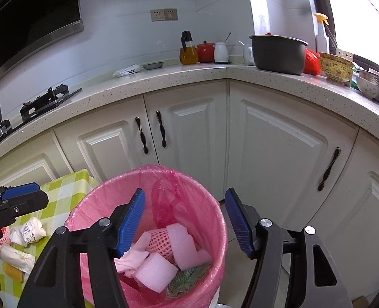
Q1. With the white foam block located at 156,272 as zero, what's the depth of the green checked cloth located at 66,191?
1. 6 centimeters
2. 8 centimeters
3. 13 centimeters
4. 4 centimeters
A1. 3. 13 centimeters

Q2. Give me the range from the camera to the point at 115,221.
1. 8 centimeters
2. 4 centimeters
A2. 1. 8 centimeters

Q3. what is distance of the point at 248,188 to the camera
1. 33 centimeters
2. 122 centimeters
3. 63 centimeters
4. 235 centimeters
A3. 3. 63 centimeters

Q4. Distance of the pink bag located at 102,191 from camera < 10 centimeters?
1. No
2. Yes
A4. 1. No

